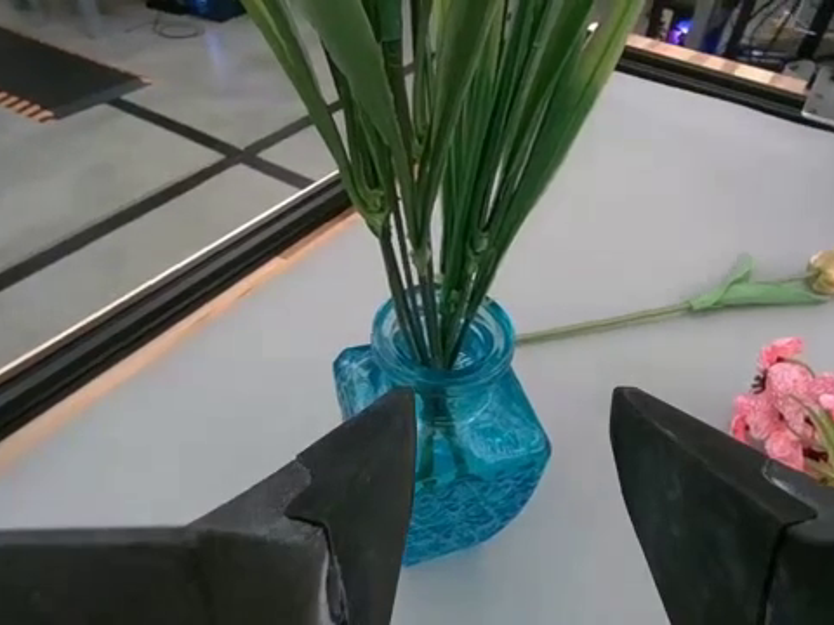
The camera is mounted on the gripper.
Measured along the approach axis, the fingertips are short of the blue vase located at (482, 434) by 7.2 centimeters.
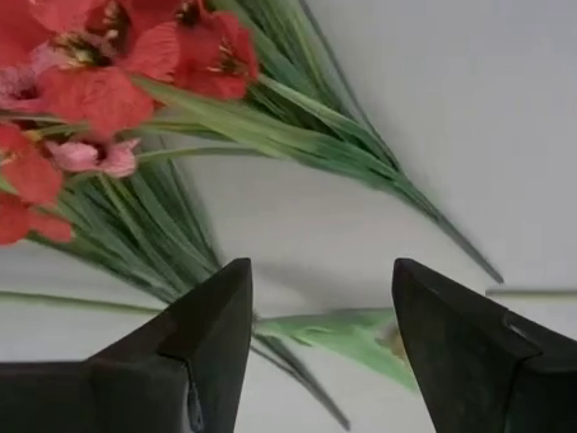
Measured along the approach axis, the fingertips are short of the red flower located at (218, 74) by 4.8 centimeters.
